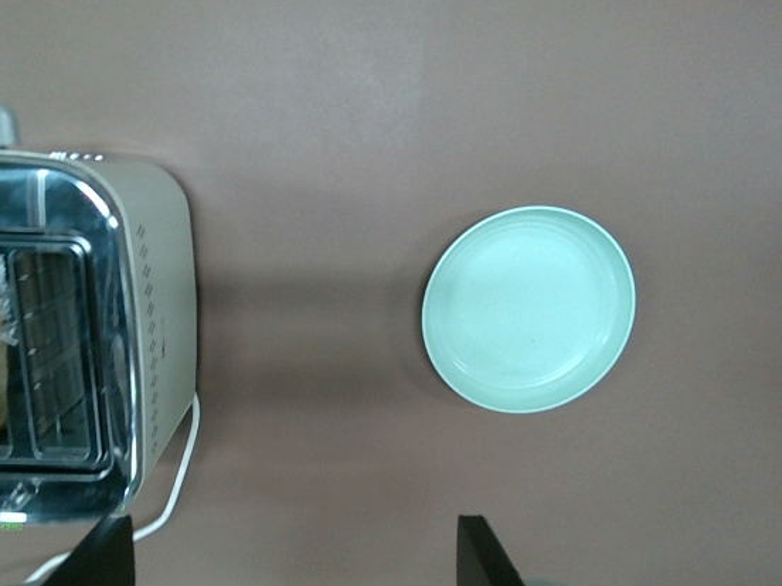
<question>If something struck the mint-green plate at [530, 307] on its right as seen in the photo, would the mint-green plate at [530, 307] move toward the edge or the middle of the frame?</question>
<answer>the middle</answer>
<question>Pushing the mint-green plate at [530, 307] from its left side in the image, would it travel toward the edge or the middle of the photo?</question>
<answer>the edge</answer>
